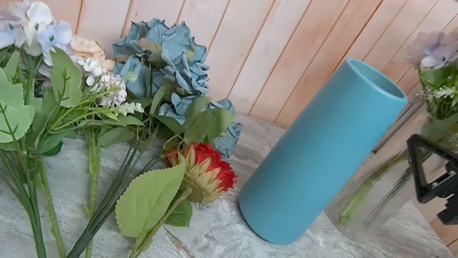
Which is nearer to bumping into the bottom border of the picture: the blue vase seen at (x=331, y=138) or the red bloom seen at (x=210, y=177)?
the red bloom
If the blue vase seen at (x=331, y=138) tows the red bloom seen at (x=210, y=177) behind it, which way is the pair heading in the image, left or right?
right
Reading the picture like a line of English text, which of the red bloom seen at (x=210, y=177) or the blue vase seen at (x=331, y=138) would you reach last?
the blue vase
